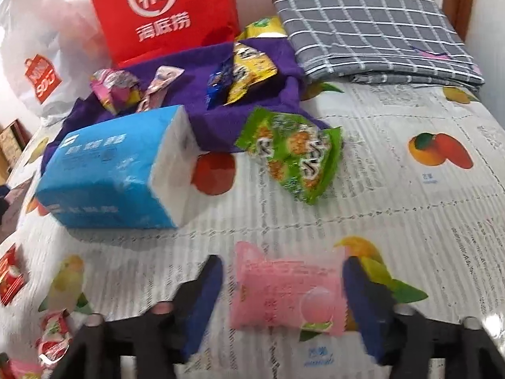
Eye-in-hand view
Query: In standard image coordinates, is the x value of the blue tissue pack less than half the image width?
Result: yes
Query: Does the left half of the photo contain more or less of the grey checked cloth at (x=374, y=35) than the right half?
Result: less
Query: Suppose a gust pushed the blue tissue pack leftward in the camera's view. Would that bring it nearer to the pink peach snack packet at (x=297, y=292) side to side?
Result: no
